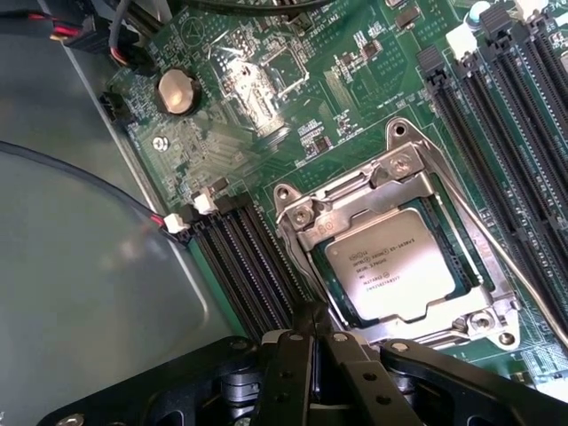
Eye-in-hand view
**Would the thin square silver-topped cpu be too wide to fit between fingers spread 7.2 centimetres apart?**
No.

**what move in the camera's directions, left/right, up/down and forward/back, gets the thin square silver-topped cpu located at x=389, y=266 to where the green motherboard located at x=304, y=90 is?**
3.4 centimetres to the left, then 7.3 centimetres up, then 0.4 centimetres forward.

